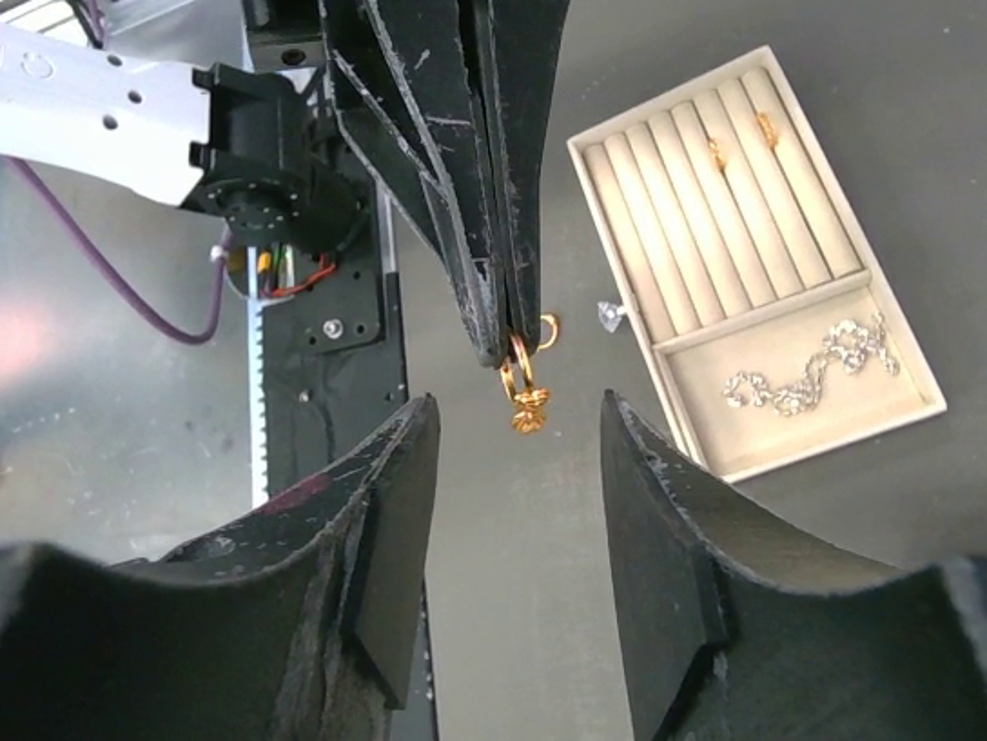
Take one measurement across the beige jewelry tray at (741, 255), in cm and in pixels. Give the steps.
Physical size ≈ 13.4 cm
Edges: (636, 332), (859, 226)
Apparent size = sqrt((859 - 636)^2 + (332 - 226)^2) = 247 px
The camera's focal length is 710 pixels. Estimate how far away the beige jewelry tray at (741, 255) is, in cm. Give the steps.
Distance = focal length * physical size / apparent size = 710 * 13.4 / 247 = 38.5 cm
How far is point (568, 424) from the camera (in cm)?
44.1
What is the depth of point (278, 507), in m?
0.089
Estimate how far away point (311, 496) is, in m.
0.092
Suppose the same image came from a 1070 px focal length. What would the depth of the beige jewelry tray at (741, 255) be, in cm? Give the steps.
Distance = focal length * physical size / apparent size = 1070 * 13.4 / 247 = 58.0 cm
